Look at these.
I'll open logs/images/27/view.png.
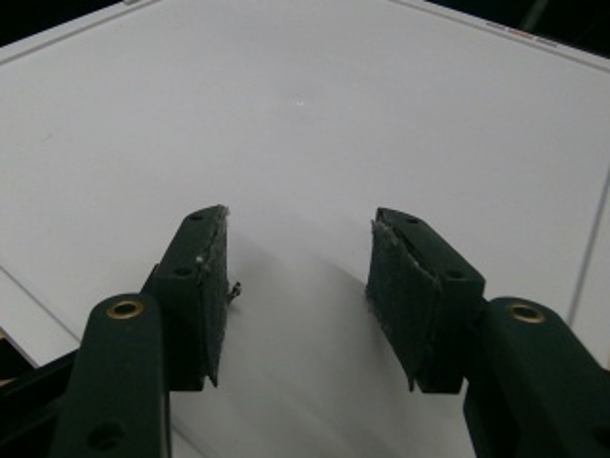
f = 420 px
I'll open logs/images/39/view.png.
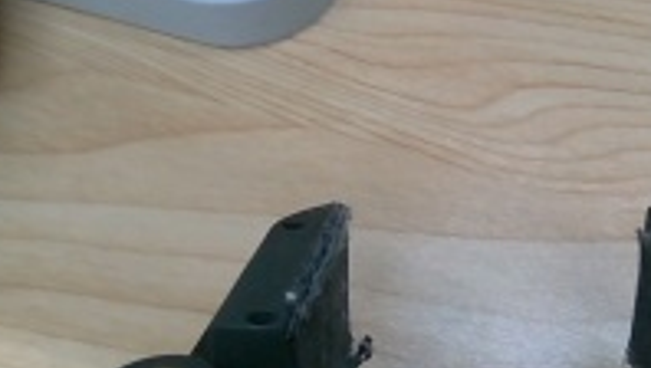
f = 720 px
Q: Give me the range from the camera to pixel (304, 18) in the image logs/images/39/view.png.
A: about 0.167 metres
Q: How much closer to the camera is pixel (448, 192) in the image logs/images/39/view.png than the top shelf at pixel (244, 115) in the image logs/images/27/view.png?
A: 0.025 metres
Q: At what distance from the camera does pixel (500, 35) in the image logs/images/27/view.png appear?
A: about 0.231 metres
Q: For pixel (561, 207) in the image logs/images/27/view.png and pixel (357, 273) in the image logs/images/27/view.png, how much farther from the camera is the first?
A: about 0.027 metres
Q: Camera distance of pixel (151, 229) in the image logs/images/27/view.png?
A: about 0.119 metres
